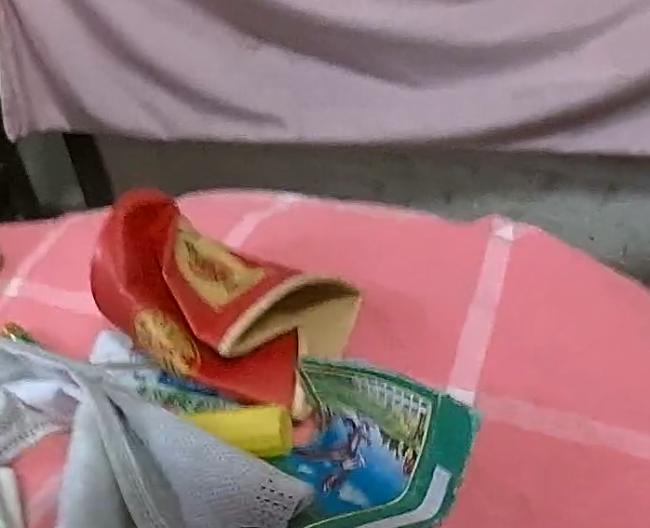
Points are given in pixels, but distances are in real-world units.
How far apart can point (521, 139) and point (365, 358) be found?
0.787 meters

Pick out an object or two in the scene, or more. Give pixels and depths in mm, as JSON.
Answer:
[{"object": "crushed red-and-gold paper cup", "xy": [191, 297], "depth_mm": 176}, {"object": "yellow tube", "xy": [247, 427], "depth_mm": 145}]

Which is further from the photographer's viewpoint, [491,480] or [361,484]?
[491,480]

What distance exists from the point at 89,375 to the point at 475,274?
0.142m

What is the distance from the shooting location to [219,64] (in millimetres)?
955

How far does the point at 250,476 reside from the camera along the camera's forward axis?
0.119m

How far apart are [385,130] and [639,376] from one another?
31.86 inches

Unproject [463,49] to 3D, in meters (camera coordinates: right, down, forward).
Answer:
(0.210, -0.336, 0.822)

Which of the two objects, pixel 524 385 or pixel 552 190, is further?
pixel 552 190

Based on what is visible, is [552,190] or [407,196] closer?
[552,190]

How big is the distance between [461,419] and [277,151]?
1.067 metres

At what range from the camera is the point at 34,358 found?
15.3cm

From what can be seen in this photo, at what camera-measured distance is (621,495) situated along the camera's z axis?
0.436 feet

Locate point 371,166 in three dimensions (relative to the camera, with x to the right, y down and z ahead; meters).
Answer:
(0.088, -0.190, 1.094)

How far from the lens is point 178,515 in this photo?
12.0 cm

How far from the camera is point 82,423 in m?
0.134

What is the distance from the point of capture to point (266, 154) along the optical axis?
3.771 feet

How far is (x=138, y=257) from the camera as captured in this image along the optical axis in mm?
176
